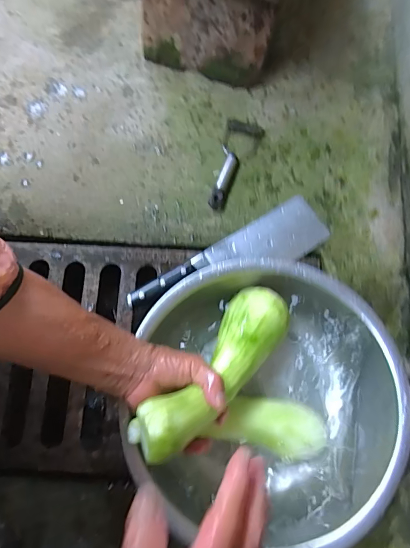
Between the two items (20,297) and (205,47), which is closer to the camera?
(20,297)

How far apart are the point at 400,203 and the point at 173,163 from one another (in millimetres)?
354

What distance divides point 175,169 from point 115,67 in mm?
227

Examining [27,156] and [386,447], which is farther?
[27,156]

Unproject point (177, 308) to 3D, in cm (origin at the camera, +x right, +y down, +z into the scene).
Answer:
(-3.3, 4.2, 44.9)

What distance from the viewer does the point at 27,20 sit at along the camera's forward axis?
25.83 inches

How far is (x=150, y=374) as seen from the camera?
0.371 m

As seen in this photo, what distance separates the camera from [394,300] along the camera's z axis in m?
0.522

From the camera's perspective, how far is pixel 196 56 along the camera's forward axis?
59.9 centimetres

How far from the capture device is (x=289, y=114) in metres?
0.618

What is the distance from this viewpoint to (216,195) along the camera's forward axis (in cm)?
55.0

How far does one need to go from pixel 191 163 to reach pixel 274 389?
0.359 metres

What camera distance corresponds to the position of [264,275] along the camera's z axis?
17.78 inches

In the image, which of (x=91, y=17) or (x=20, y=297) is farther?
(x=91, y=17)

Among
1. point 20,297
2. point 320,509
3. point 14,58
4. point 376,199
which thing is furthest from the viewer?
point 14,58

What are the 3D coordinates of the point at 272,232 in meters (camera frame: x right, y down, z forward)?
(0.100, -0.061, 0.548)

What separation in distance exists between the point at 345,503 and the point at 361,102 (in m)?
0.592

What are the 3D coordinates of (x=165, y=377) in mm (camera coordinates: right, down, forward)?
(-40, 104, 374)

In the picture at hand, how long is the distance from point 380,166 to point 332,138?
0.285ft

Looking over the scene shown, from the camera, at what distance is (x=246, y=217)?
55.8cm

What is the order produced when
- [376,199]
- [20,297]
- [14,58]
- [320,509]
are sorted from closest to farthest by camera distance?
[20,297] < [320,509] < [376,199] < [14,58]

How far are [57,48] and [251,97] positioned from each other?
35.3 cm

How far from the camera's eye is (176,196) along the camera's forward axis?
570mm
